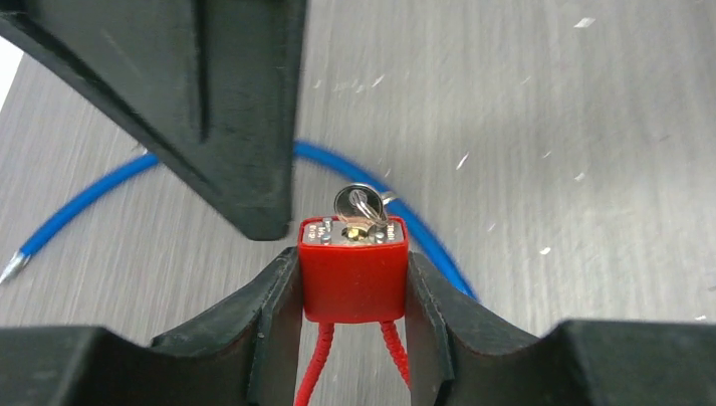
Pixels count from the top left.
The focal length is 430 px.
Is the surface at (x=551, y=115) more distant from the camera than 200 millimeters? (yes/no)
yes
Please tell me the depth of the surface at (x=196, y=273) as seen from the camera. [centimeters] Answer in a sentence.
Looking through the camera, the surface at (x=196, y=273) is about 32.8 centimeters away.
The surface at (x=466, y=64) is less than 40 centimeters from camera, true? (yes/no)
yes
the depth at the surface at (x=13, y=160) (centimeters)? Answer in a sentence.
From where the picture was taken, the surface at (x=13, y=160) is about 45.7 centimeters away.
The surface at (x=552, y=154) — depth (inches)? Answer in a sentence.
The range from the camera to the surface at (x=552, y=154) is 10.5 inches.
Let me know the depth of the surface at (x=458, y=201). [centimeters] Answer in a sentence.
The distance between the lens and the surface at (x=458, y=201) is 27.7 centimeters.
